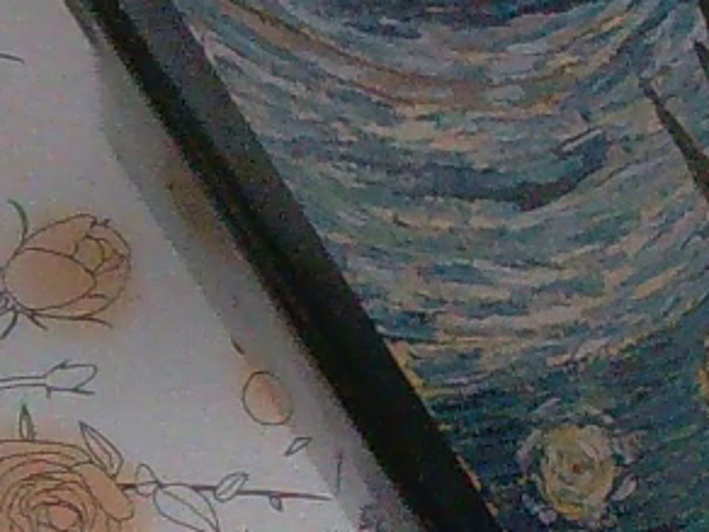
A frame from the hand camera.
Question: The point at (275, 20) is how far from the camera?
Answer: around 8.0 centimeters

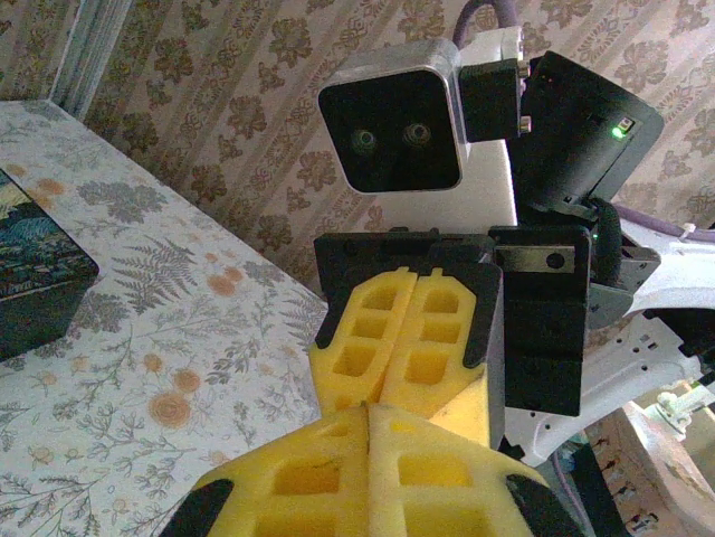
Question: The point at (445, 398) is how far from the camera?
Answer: around 10.3 centimeters

